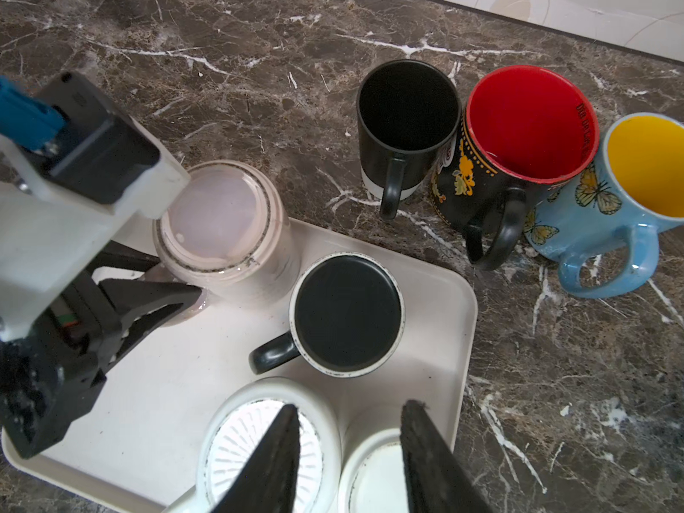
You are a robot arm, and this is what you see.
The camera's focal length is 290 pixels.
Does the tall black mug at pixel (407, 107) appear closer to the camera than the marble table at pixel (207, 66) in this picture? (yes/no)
yes

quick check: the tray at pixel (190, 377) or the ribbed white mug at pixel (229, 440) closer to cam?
the ribbed white mug

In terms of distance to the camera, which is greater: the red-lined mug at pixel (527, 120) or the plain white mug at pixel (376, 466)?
the red-lined mug

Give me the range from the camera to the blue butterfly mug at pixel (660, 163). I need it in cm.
22.9 centimeters

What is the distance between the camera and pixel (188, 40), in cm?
38.9 centimeters

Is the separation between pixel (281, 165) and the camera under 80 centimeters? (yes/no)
yes

